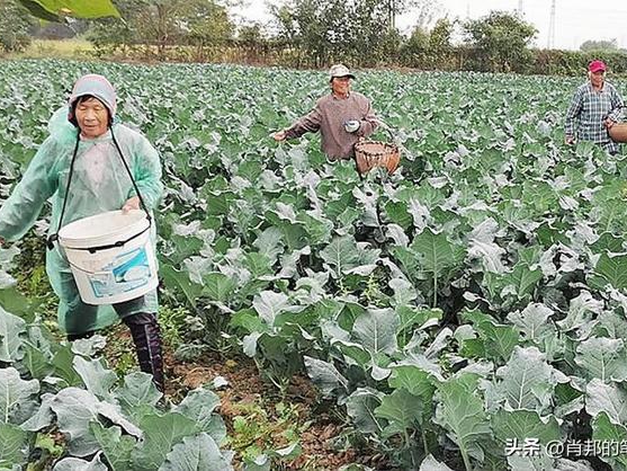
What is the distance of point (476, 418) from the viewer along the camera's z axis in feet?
9.23

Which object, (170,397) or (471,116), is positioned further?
(471,116)

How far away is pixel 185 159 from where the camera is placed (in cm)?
836

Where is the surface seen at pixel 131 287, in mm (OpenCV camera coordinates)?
(-861, 247, 3888)

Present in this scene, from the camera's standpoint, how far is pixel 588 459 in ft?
9.90

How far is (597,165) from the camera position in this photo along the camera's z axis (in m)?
8.45

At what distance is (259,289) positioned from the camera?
185 inches

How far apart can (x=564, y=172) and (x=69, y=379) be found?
19.2 ft

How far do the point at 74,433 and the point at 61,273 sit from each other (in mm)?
1874

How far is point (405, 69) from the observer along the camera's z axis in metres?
41.5

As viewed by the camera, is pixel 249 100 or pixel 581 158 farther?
pixel 249 100

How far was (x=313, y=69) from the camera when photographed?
137 ft

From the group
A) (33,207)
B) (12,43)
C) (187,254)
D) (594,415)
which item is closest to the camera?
(594,415)

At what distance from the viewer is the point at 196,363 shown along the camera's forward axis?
4.94m

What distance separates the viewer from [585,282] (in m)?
4.66

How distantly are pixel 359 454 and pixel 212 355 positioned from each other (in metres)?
1.50

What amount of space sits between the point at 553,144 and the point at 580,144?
944 millimetres

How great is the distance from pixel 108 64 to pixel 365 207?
28.9 m

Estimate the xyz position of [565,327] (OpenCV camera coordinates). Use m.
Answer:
(1.15, 0.42, 3.73)

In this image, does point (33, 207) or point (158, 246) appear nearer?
point (33, 207)

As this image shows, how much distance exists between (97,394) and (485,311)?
2650 mm

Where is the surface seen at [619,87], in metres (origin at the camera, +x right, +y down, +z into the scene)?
(10.05, -4.86, 26.72)

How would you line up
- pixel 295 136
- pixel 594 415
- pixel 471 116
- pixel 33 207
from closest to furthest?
1. pixel 594 415
2. pixel 33 207
3. pixel 295 136
4. pixel 471 116
